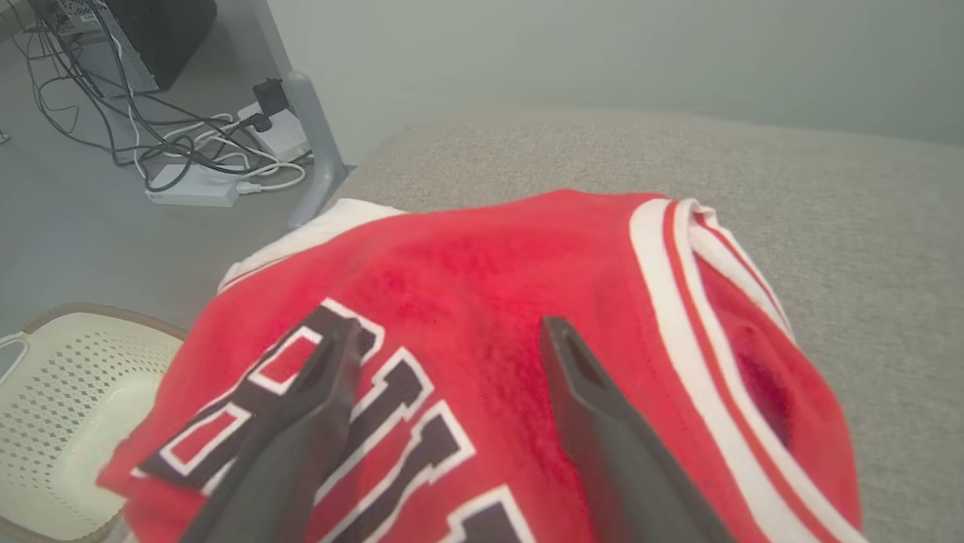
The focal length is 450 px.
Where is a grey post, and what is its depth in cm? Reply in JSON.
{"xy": [315, 122], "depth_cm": 67.0}
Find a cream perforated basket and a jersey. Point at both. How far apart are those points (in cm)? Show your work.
Cream perforated basket: at (31, 423), depth ≈ 50.9 cm
Jersey: at (515, 314), depth ≈ 12.1 cm
Offset across the image ≈ 54.5 cm
Depth offset = 50.9 − 12.1 = 38.8 cm
Straight-line distance = √(offset across the image² + depth offset²) = √(54.5² + 38.8²) = 66.9 cm
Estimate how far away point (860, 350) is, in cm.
17.1
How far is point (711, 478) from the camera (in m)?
0.09
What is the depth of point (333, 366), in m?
0.09
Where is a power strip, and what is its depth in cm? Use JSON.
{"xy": [193, 192], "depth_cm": 82.6}
